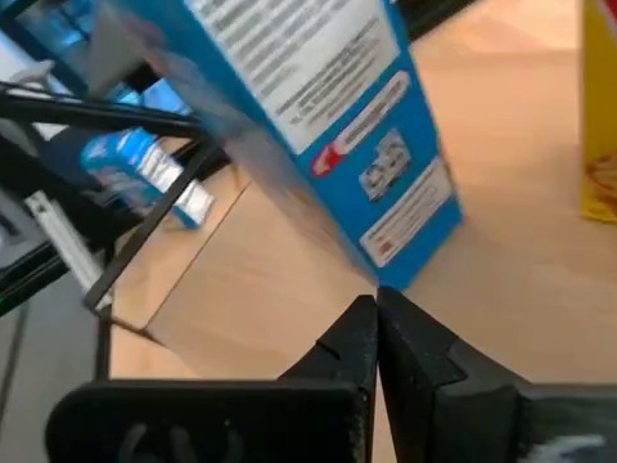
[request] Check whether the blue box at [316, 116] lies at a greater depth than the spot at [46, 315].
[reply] nope
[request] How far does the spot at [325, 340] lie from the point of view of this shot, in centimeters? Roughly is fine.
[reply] 7 cm
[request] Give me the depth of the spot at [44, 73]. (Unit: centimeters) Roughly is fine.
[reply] 179 cm
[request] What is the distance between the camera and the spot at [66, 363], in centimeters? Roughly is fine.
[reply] 190 cm
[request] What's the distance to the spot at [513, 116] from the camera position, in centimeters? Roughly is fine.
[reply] 17 cm
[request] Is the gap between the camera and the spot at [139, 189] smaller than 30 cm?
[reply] nope
